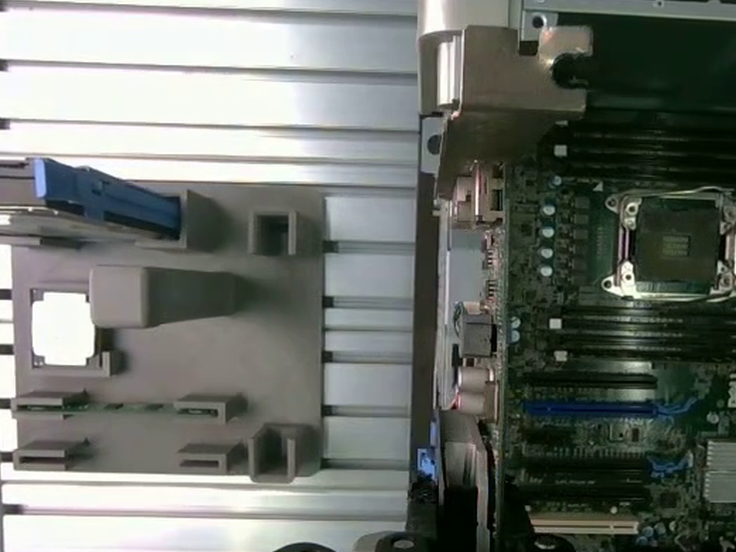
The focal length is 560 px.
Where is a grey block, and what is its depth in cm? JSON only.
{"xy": [130, 296], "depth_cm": 25.5}
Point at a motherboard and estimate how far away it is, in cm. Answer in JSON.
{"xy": [677, 261], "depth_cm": 38.5}
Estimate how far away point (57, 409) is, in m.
0.37
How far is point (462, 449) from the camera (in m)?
0.14
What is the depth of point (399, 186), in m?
0.40
